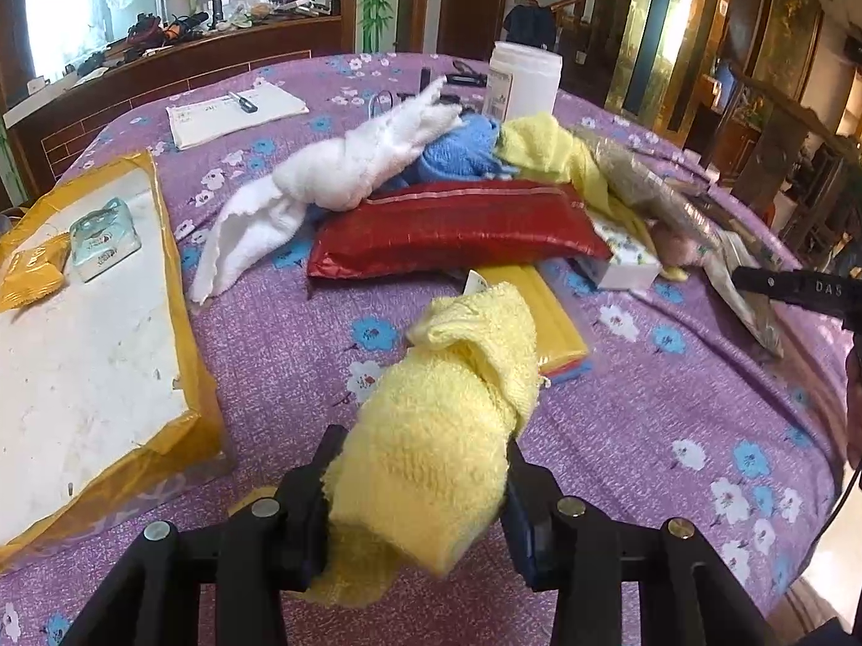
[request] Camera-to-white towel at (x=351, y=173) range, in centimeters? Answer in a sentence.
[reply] The white towel at (x=351, y=173) is at a depth of 18.4 centimeters.
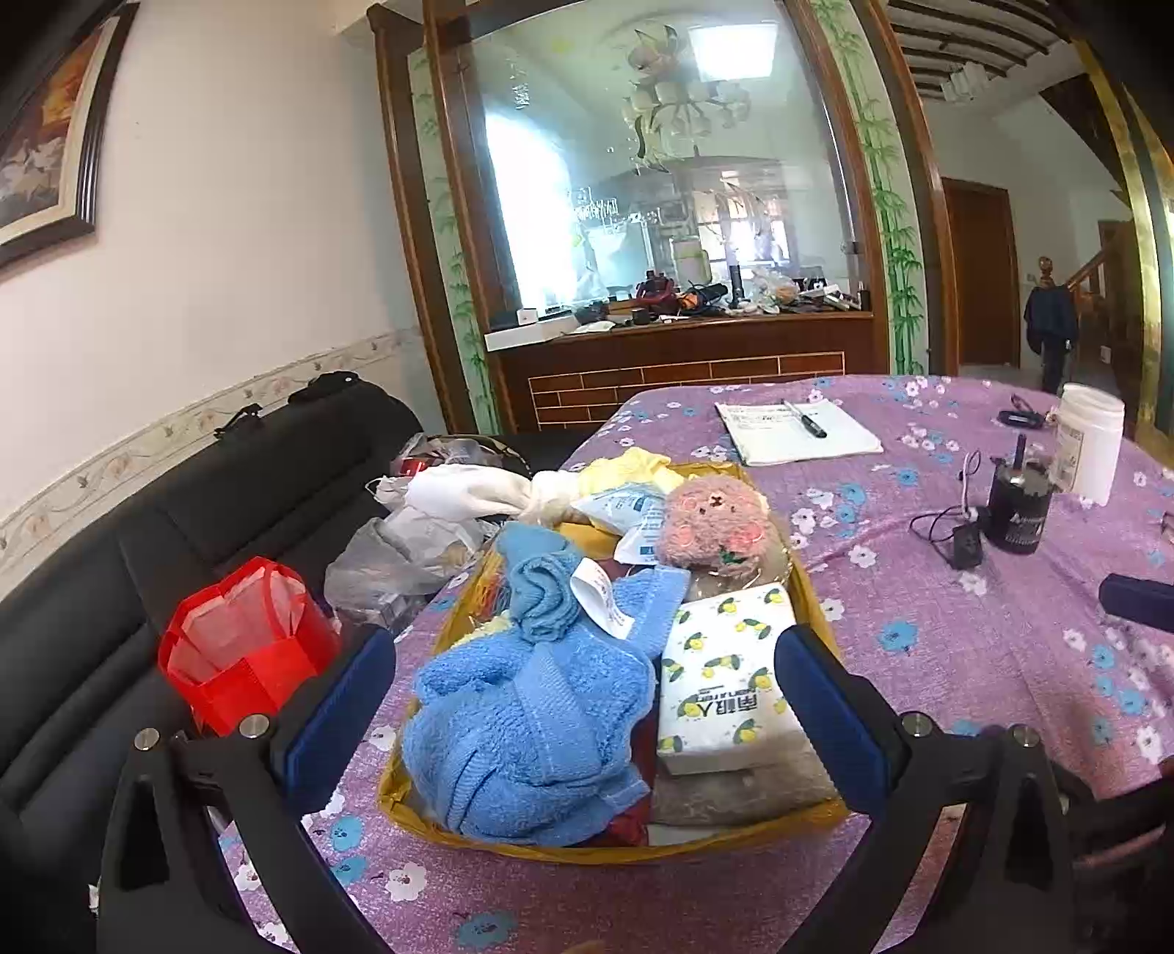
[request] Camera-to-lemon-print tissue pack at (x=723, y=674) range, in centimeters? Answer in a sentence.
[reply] The lemon-print tissue pack at (x=723, y=674) is at a depth of 14.8 centimeters.
